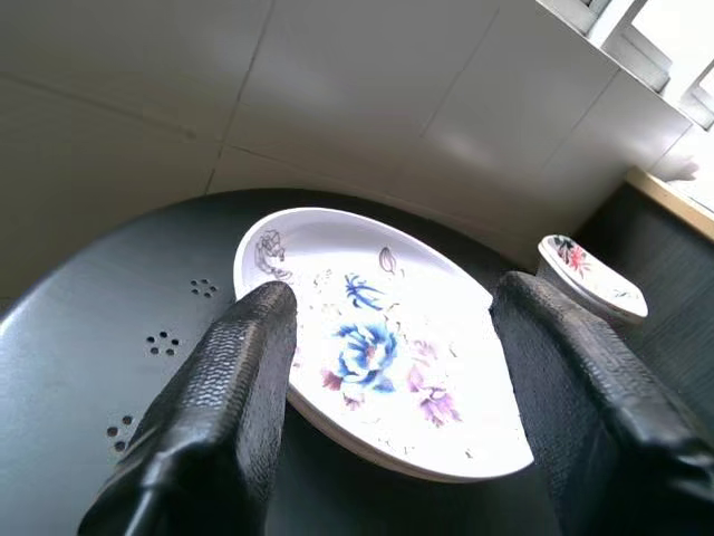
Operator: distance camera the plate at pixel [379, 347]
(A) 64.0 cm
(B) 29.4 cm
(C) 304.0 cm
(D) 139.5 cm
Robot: B
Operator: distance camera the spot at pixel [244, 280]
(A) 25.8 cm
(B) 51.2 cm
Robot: A
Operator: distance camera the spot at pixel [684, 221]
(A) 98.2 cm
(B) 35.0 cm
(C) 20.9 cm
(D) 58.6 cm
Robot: D
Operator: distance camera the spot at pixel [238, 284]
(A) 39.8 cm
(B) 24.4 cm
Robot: B
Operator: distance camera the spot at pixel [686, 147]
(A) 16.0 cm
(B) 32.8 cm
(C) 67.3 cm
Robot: C
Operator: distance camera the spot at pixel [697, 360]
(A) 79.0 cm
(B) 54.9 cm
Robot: B
